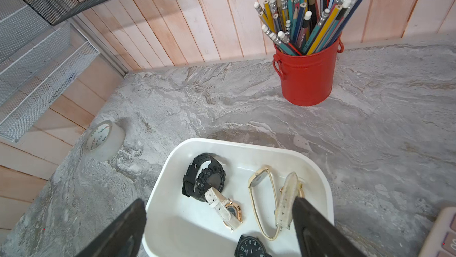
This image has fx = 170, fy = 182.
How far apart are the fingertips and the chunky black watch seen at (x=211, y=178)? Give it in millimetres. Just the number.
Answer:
191
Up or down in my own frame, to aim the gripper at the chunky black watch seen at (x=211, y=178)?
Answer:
down
